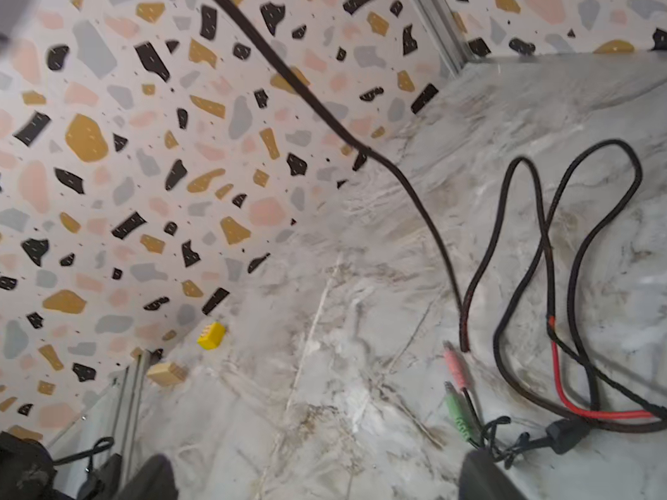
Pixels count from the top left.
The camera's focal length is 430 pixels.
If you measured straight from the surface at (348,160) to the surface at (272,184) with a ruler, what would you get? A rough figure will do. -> My estimate is 14cm.
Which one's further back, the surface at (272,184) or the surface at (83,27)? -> The surface at (272,184) is more distant.
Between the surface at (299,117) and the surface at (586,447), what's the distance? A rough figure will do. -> Roughly 58cm in a straight line.
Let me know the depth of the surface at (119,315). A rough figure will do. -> 72cm, roughly.
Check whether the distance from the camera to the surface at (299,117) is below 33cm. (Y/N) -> N.
